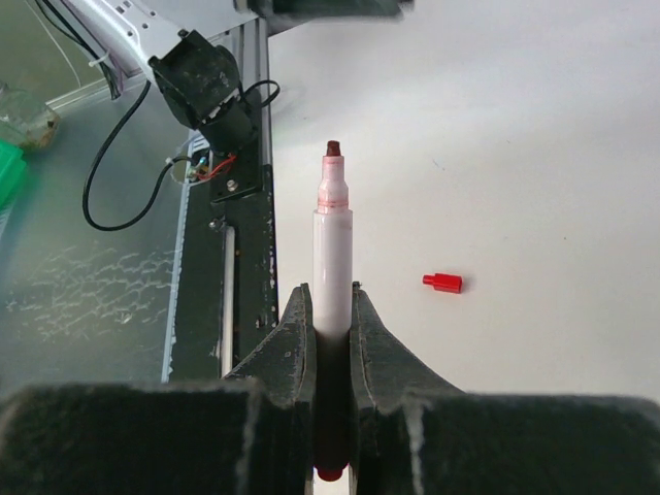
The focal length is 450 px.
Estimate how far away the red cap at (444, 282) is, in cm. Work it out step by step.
Actual span ≈ 3.4 cm
Opposite edges: (422, 280), (461, 285)
Span in pixels = √((461 - 422)² + (285 - 280)²) = 39 px
Distance = focal length × actual span / span in pixels = 450 × 3.4 / 39 = 39.2 cm
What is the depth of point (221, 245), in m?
0.517
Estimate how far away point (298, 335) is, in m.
0.100
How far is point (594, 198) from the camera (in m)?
0.401
